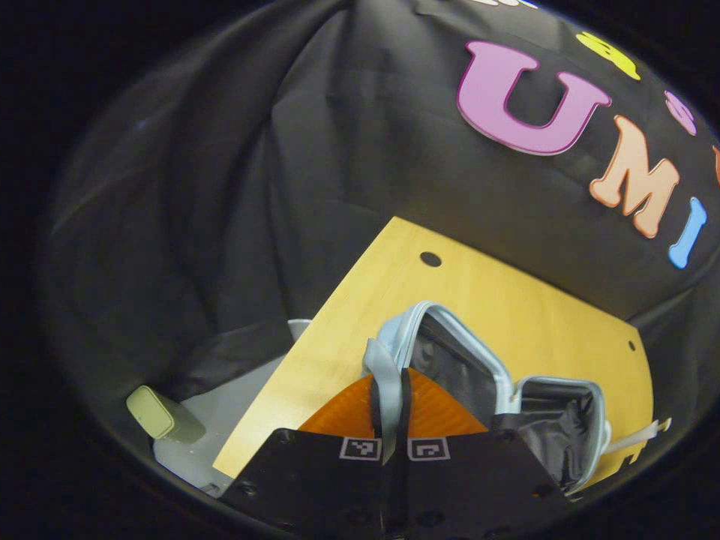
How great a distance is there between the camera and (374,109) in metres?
0.435

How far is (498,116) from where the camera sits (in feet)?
1.105

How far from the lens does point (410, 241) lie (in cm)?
57.6

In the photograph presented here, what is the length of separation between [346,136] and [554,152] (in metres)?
0.490

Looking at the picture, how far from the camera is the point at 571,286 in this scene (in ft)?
1.730

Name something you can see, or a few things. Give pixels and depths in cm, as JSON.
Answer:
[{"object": "pale blue strap", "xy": [384, 368], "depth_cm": 12.3}, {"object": "wooden table", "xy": [487, 292], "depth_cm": 48.4}, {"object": "suitcase", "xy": [517, 397], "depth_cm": 23.7}]

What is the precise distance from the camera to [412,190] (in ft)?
1.835

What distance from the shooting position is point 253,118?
419mm

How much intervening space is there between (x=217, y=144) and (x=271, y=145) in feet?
0.514

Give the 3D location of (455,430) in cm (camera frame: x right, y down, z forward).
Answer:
(3.5, 7.3, 7.0)

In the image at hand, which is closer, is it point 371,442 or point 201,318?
point 371,442

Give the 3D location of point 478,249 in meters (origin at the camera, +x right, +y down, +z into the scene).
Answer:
(0.324, -0.067, 0.602)

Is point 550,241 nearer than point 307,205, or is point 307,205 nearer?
point 550,241

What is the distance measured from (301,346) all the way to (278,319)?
1.893 feet

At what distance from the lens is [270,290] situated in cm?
77.5

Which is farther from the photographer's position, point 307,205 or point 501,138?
point 307,205

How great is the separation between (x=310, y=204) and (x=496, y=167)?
0.496 m

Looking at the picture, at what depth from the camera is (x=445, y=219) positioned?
1.909ft
